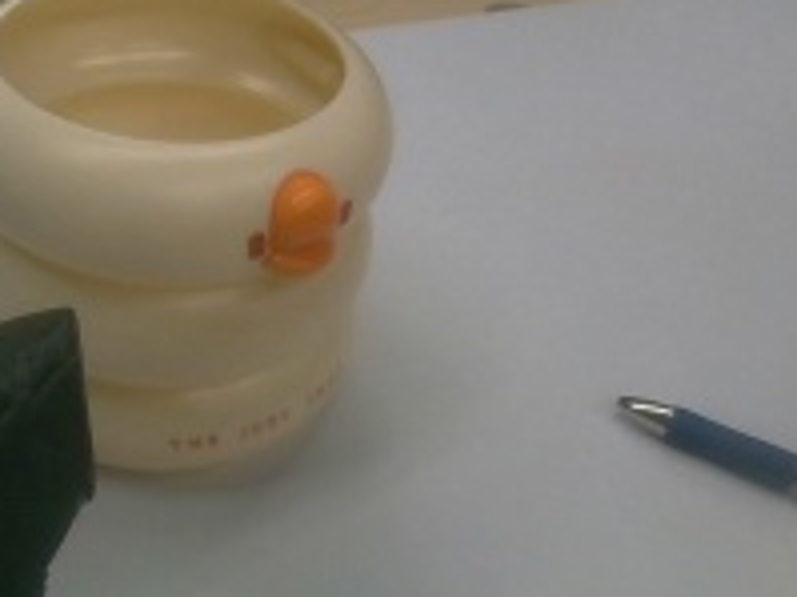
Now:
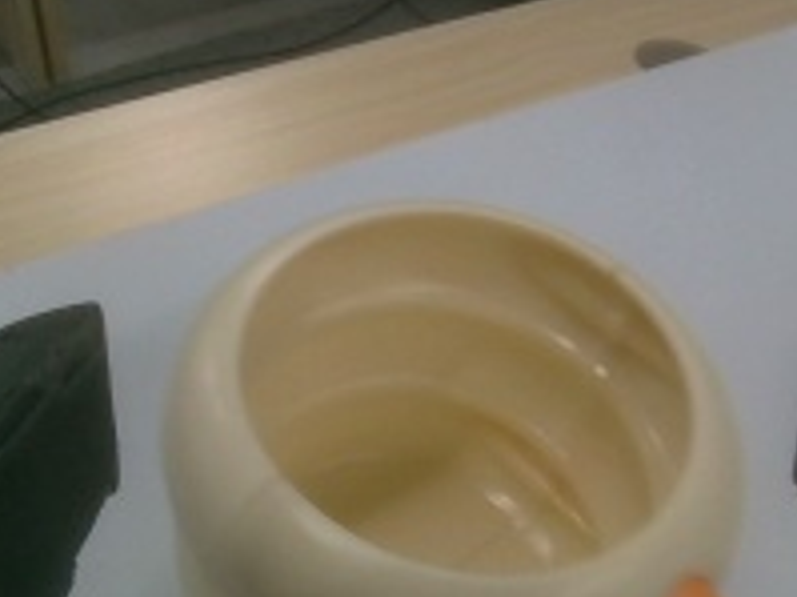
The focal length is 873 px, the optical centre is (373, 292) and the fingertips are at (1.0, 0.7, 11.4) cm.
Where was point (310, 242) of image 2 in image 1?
out of view
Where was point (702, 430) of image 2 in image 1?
[345, 91]
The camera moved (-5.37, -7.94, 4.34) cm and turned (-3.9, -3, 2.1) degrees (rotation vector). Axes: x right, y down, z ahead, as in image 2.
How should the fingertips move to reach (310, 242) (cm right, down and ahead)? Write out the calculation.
In image 1: out of view, so can't triangulate
Estimated depth ≈ 16.9 cm
Right of the camera = (x - centre x) × depth / focal length = (310 - 373) × 16.9 / 873 = -1.2 cm
Down from the camera = (y - centre y) × depth / focal length = (242 - 292) × 16.9 / 873 = -1.0 cm
From the fingertips = (right, down, depth) - fingertips = (-1.2, -1.0, 16.9) - (1.0, 0.7, 11.4) = (-2.2, -1.7, 5.5) cm
Between the fingers? no
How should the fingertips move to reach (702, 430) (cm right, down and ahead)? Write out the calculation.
In image 1: (345, 91)
Lens distortion: small
Corrected for the turn = (345, 91) rotated by (3.9, 3, -2.1) degrees = (382, 28)
Shift in y = 28 - 430 = -402 px
Pixels from centre = 28 - 292 = -264 px
Depth = (focal length × move down - pixels from centre × move ahead) / shift = (873 × (-7.94) - (-264) × 4.34) / (-402) = (-6931.62 - (-1145.76)) / (-402) = -5785.86 / (-402) = 14.4 cm
Right of the camera = (x - centre x) × depth / focal length = (702 - 373) × 14.4 / 873 = 5.4 cm
Down from the camera = (y - centre y) × depth / focal length = (430 - 292) × 14.4 / 873 = 2.3 cm
From the fingertips = (right, down, depth) - fingertips = (5.4, 2.3, 14.4) - (1.0, 0.7, 11.4) = (4.4, 1.6, 3.0) cm
Between the fingers? no
